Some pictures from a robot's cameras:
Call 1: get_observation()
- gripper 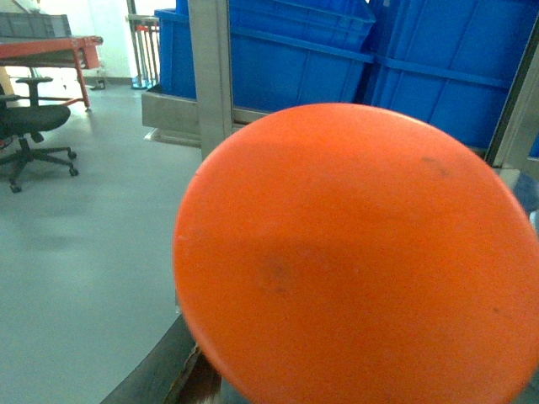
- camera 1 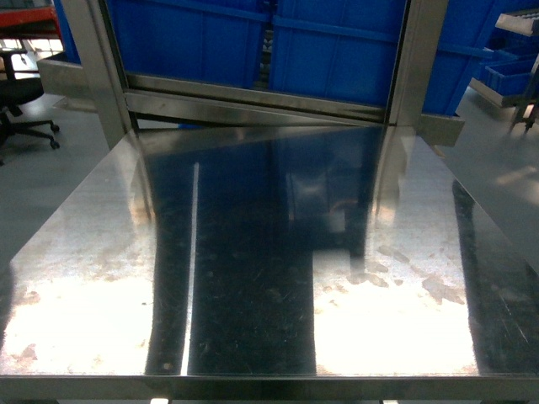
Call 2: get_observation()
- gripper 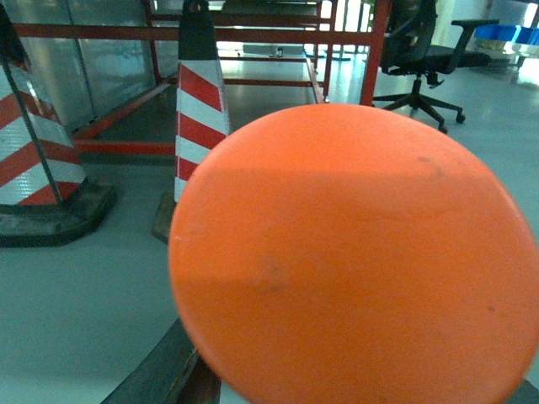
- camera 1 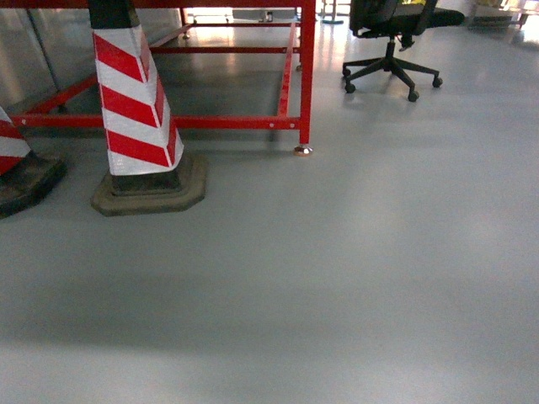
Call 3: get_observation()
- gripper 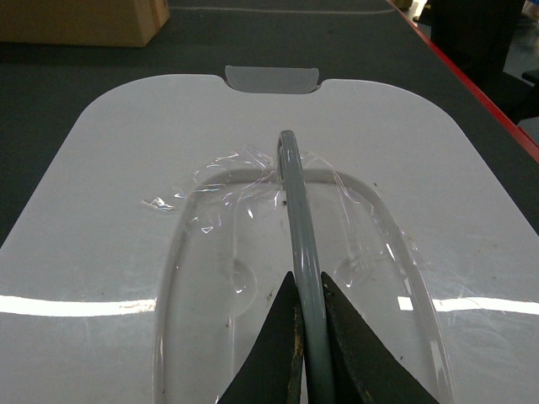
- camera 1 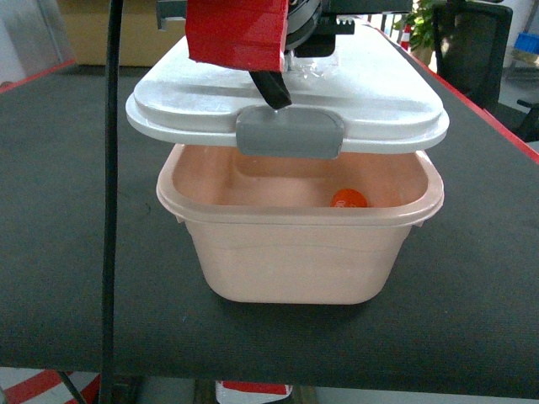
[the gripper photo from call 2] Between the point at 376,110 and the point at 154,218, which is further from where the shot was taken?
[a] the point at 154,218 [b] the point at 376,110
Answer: a
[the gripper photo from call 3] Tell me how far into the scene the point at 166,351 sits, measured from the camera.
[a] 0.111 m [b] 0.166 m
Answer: a
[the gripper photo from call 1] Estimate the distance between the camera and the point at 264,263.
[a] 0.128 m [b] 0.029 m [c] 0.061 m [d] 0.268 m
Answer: c
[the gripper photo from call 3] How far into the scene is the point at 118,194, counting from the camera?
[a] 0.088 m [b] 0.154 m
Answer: b
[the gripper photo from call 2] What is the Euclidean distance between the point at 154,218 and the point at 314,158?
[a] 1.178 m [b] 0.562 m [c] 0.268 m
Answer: a
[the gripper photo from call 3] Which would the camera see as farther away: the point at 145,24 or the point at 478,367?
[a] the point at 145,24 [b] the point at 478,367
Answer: a
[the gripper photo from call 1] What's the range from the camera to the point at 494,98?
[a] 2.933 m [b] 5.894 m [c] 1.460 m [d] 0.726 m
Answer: d
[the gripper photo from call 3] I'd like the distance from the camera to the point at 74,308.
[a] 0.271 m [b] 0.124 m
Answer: b
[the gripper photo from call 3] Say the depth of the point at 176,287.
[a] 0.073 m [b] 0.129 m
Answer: b
